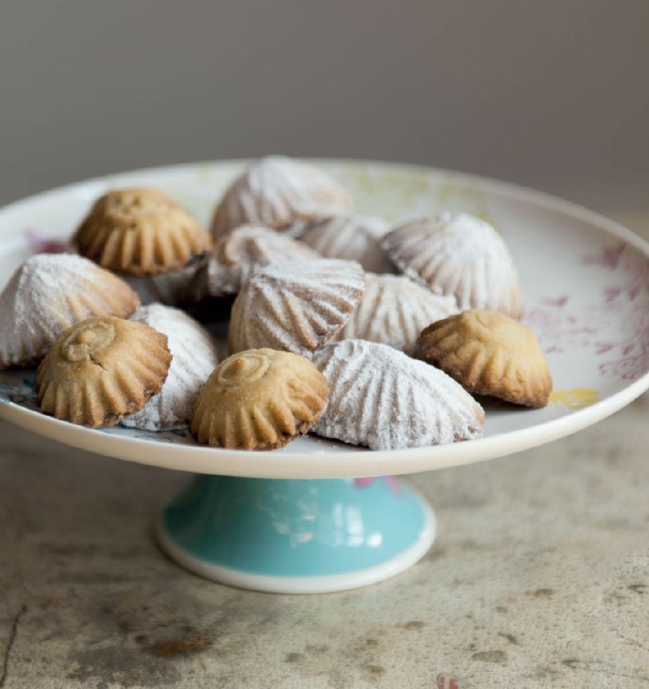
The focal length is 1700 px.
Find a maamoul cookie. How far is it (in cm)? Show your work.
Pixel: (391, 400)
Edges: (314, 363), (482, 426)
Apparent span = √((482 − 314)² + (426 − 363)²) = 179 px
Real span ≈ 5.8 cm
Distance = focal length × real span / apparent span = 1700 × 5.8 / 179 = 55.1 cm
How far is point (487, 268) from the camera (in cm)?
62.5
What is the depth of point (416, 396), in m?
0.549
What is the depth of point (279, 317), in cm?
57.4
